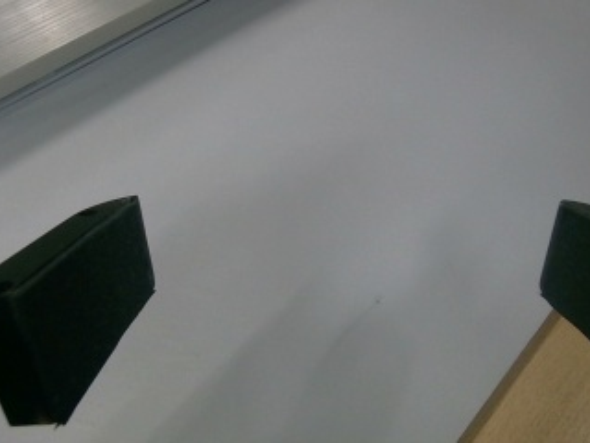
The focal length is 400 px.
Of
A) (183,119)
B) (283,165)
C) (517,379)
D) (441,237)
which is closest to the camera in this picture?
(517,379)

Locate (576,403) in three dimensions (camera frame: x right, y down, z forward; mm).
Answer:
(84, 54, 114)

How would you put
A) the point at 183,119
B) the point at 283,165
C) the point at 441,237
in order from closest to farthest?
the point at 441,237 < the point at 283,165 < the point at 183,119

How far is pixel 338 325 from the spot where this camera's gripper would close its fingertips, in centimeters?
4.0

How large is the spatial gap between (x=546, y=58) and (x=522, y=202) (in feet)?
0.318

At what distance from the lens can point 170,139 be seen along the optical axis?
190 mm

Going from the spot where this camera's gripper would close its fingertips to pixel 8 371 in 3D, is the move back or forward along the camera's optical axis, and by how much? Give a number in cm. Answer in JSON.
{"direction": "back", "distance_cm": 4.9}

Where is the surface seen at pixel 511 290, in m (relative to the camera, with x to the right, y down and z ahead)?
(0.075, 0.024, 0.134)

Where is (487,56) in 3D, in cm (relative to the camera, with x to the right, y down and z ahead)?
(10.1, -8.6, 20.2)

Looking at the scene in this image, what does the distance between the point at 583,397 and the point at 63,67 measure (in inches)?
10.60

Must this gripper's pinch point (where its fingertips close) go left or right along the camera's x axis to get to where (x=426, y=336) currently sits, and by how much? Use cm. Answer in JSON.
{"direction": "right", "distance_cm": 2.7}

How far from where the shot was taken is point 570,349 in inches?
4.80

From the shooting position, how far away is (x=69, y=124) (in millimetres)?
202

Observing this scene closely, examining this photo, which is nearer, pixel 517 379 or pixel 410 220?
pixel 517 379

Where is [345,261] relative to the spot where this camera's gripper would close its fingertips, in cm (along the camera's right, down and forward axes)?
(0.2, 1.3, 3.6)

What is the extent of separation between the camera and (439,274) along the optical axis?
14.0cm

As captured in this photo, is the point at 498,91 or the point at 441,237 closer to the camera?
the point at 441,237

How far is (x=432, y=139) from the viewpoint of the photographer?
175 mm

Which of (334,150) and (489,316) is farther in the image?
(334,150)

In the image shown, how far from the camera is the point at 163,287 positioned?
0.148m

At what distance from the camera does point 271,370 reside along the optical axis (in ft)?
0.421

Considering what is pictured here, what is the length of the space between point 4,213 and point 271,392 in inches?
5.43

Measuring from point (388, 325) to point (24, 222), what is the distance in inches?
5.98

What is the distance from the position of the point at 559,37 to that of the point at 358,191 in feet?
0.495

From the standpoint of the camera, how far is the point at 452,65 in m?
0.200

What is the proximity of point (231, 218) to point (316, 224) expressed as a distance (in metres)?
0.034

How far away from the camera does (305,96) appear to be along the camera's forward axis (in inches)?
7.79
